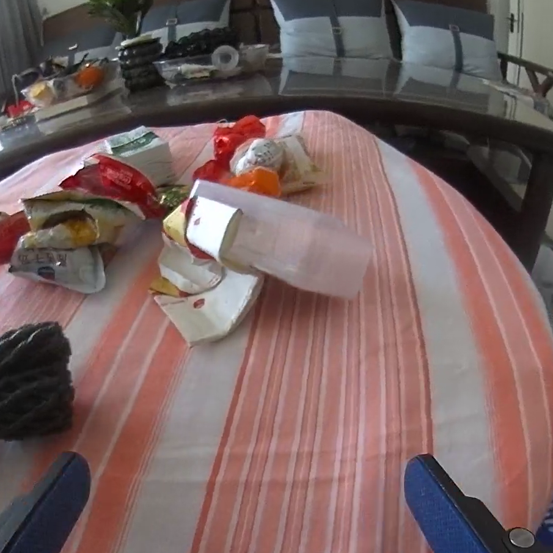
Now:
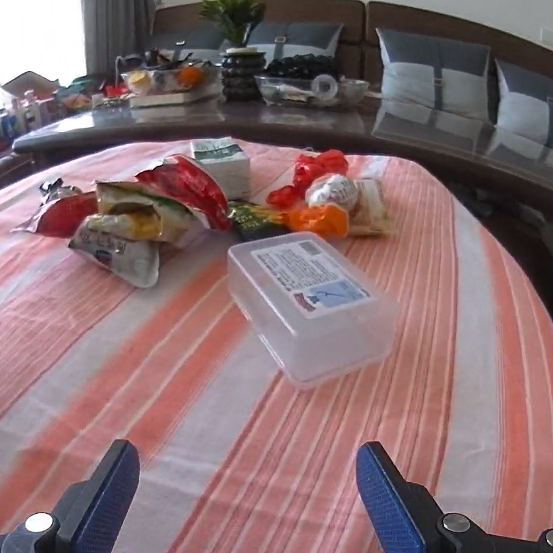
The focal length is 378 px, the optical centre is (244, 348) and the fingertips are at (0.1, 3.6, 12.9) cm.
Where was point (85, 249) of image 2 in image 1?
[27, 270]
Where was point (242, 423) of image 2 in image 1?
[226, 399]
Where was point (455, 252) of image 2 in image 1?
[389, 187]
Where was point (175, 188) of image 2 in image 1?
[101, 188]
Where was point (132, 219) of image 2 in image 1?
[67, 227]
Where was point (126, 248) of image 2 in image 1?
[68, 258]
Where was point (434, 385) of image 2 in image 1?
[402, 317]
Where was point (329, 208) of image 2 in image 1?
[257, 172]
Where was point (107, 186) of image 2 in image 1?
[34, 201]
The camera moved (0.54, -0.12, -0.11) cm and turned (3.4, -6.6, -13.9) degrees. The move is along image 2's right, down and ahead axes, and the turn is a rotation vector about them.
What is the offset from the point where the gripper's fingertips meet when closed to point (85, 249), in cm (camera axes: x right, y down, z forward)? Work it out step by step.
Match in image 1: (27, 270)
Lens distortion: too large to triangulate
Depth ≈ 24.0 cm
Right of the camera ≈ -11.0 cm
Down from the camera ≈ -6.9 cm
From the fingertips = (right, down, depth) - fingertips = (-11.0, -6.9, 24.0) - (0.1, 3.6, 12.9) = (-11.1, -10.5, 11.1) cm
Between the fingers? no
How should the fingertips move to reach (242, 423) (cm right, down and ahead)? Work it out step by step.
Match in image 1: (226, 399)
Lens distortion: small
With the camera's turn undone = (226, 399) rotated by (-3.4, 6.6, 13.9) degrees = (255, 421)
Shift in x = 255 - 242 = 13 px
Pixels from centre = 255 - 244 = 11 px
Depth = (focal length · move right - pixels from centre · move ahead) / shift = (378 · 0.54 - 11 · (-0.11)) / 13 = (204.12 - (-1.21)) / 13 = 205.33 / 13 = 15.8 cm
Right of the camera = (x - centre x) · depth / focal length = (242 - 244) · 15.8 / 378 = -0.1 cm
Down from the camera = (y - centre y) · depth / focal length = (423 - 348) · 15.8 / 378 = 3.1 cm
From the fingertips = (right, down, depth) - fingertips = (-0.1, 3.1, 15.8) - (0.1, 3.6, 12.9) = (-0.2, -0.5, 2.9) cm
Between the fingers? no
